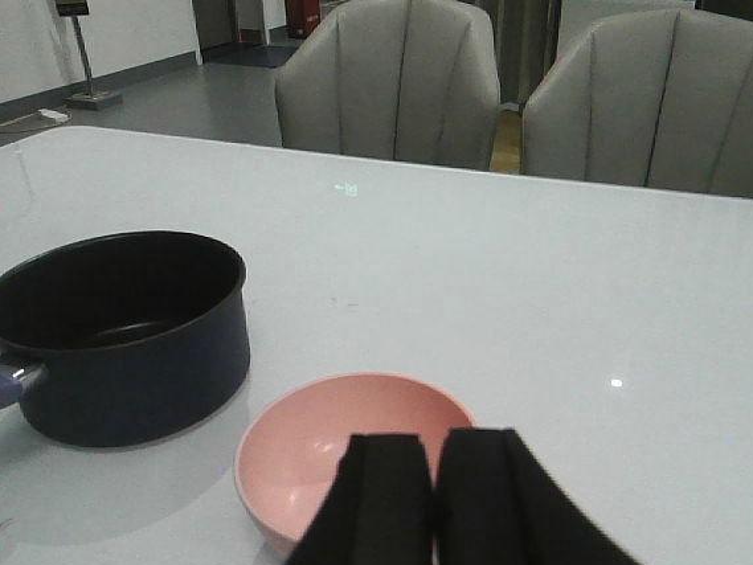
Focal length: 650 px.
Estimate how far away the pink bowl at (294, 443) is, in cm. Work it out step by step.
Real size ≈ 13.3 cm
Opposite edges: (241, 496), (441, 392)
Size in pixels = √((441 - 241)² + (496 - 392)²) = 225 px
Distance = focal length · real size / size in pixels = 650 · 13.3 / 225 = 38.4 cm
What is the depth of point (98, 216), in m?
0.769
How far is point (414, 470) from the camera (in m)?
0.105
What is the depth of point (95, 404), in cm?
40.8
